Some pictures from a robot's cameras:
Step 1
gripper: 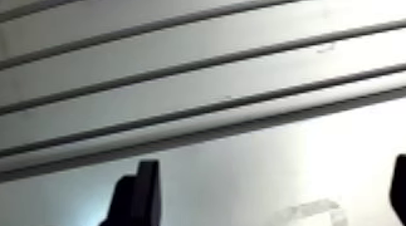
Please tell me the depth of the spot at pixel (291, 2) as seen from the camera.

around 0.482 m

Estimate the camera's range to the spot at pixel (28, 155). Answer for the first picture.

around 0.528 m

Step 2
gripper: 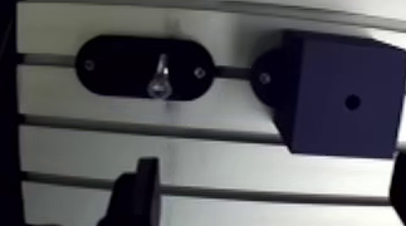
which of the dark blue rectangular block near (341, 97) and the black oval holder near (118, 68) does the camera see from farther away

the black oval holder

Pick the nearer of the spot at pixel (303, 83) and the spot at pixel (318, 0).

the spot at pixel (303, 83)

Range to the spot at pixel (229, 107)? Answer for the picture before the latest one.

around 0.521 m

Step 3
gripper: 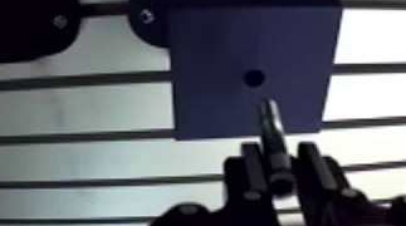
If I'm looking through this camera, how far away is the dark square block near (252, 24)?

around 0.199 m

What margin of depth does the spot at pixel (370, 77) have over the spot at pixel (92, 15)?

around 0.041 m

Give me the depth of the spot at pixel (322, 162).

around 0.158 m

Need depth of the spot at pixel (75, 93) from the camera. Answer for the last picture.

around 0.305 m

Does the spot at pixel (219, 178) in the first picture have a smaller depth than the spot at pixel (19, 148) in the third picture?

no

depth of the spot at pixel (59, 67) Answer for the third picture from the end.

around 0.493 m

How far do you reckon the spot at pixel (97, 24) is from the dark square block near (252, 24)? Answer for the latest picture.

around 0.111 m

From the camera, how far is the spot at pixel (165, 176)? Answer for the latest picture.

around 0.364 m

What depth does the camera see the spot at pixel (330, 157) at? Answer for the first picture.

around 0.534 m

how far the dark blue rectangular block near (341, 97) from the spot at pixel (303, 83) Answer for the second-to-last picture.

around 0.027 m

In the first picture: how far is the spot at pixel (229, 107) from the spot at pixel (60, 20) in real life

around 0.201 m

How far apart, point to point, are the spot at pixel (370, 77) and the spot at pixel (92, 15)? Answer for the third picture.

around 0.185 m

